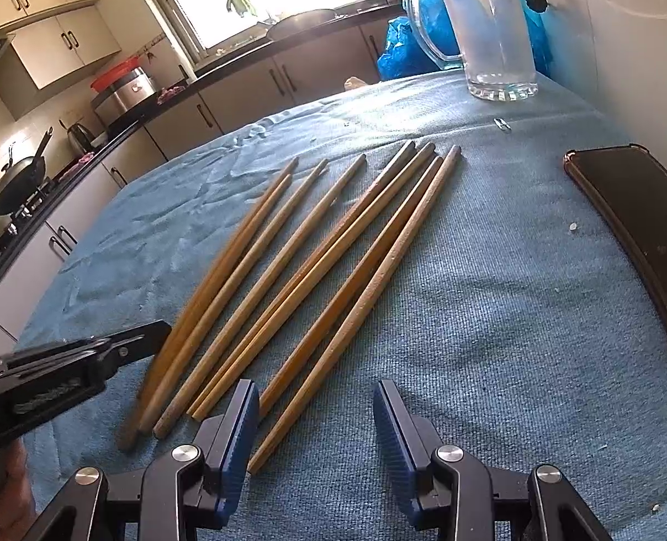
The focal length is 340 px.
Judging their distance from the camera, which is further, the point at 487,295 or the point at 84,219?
the point at 84,219

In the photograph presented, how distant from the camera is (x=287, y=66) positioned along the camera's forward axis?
1.185m

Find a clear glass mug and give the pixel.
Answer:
(491, 31)

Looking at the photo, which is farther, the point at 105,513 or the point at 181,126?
the point at 181,126

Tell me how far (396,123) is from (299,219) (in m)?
0.148

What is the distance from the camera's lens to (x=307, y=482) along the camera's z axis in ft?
0.357

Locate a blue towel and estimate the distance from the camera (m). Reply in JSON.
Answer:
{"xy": [486, 362], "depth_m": 0.120}

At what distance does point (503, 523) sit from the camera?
7.7cm

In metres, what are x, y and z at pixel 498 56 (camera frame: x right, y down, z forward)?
(0.165, -0.215, 0.257)

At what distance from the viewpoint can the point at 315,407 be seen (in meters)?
0.131

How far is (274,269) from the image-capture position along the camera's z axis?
19.6 centimetres

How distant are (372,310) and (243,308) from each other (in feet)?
0.236

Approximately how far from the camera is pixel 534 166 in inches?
7.58

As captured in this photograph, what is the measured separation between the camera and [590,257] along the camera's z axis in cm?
13.3

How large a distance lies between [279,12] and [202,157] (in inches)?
61.43

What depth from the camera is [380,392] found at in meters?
0.109

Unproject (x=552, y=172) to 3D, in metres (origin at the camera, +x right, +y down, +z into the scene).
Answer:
(0.143, -0.067, 0.182)

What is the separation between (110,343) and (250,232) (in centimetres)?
12.8

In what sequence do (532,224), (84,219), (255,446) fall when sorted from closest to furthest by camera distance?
(255,446) < (532,224) < (84,219)
